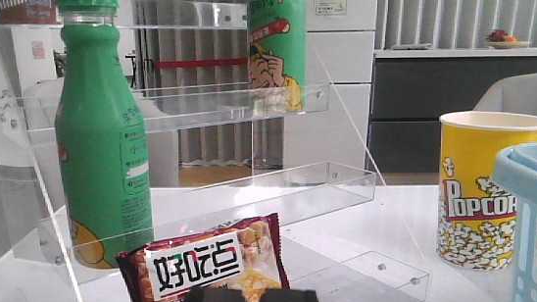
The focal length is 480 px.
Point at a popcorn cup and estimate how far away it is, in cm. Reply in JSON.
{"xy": [475, 208], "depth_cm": 56.0}
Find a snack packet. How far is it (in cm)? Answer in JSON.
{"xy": [236, 255], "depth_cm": 38.6}
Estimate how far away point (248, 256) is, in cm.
39.3
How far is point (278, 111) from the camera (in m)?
0.53
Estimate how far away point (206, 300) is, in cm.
10.8
